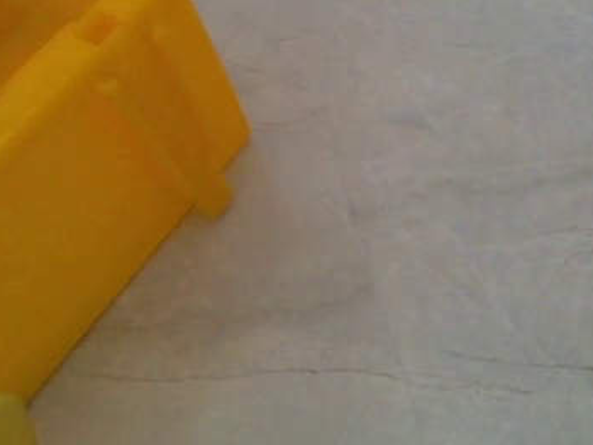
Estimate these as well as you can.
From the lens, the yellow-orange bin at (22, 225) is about 134mm away.
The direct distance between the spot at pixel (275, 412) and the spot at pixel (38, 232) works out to 70mm.
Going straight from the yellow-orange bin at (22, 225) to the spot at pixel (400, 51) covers 125mm.
